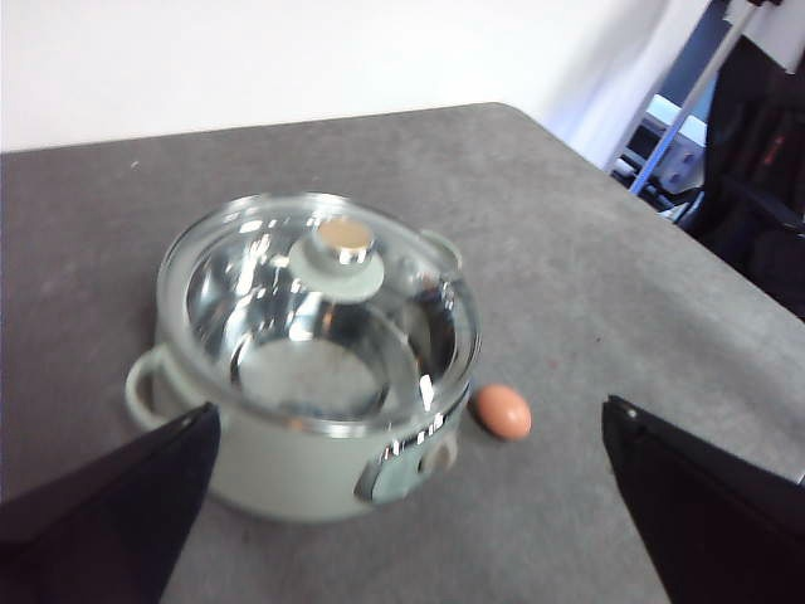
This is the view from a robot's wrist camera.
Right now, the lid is 41cm from the gripper tips.
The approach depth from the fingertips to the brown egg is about 35cm.
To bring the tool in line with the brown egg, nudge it right.
